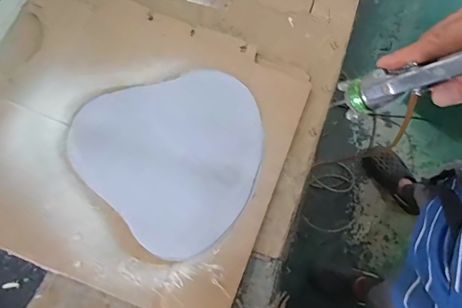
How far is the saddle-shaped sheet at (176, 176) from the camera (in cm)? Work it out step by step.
Edge pixels: (65, 148), (263, 148)
Real size ≈ 37.4 cm
Apparent size = 263 − 65 = 198 px
Focal length ≈ 360 px
Depth = focal length × real size ÷ apparent size = 360 × 37.4 ÷ 198 = 68.0 cm
